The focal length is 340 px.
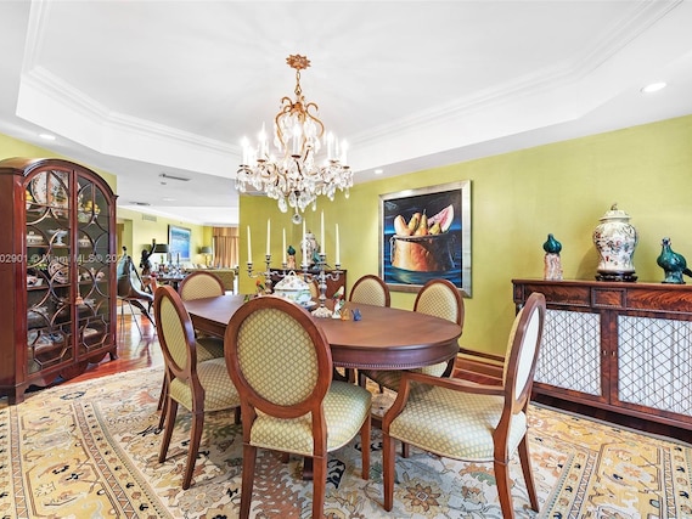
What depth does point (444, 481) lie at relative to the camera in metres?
1.71

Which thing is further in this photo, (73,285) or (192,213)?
(192,213)

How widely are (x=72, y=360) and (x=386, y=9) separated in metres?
3.80

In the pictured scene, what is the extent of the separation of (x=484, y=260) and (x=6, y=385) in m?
4.14

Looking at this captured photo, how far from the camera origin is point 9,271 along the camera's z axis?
276cm

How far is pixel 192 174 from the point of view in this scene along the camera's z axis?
4.06 meters

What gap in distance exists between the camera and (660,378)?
6.57 ft

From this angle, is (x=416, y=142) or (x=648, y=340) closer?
(x=648, y=340)

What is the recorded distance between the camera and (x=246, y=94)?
8.97 feet

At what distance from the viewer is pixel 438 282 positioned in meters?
2.50

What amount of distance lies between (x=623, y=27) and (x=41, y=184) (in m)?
4.35

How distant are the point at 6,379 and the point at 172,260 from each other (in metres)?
8.10

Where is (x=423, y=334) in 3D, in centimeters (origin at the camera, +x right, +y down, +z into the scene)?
(39, 37, 166)

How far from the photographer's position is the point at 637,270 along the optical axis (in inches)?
94.0

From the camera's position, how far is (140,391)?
9.67ft

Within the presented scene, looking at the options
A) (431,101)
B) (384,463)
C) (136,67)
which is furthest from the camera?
(431,101)

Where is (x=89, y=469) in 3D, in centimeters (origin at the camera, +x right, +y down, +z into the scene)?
(-137, 113, 188)

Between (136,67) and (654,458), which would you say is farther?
(136,67)

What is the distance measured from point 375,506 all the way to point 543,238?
2461 millimetres

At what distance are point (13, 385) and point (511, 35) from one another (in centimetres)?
430

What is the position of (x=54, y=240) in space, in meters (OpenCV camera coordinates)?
(-2.59, -0.17, 3.14)

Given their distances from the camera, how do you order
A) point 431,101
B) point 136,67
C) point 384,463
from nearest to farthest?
1. point 384,463
2. point 136,67
3. point 431,101

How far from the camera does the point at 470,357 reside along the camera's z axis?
3408 mm
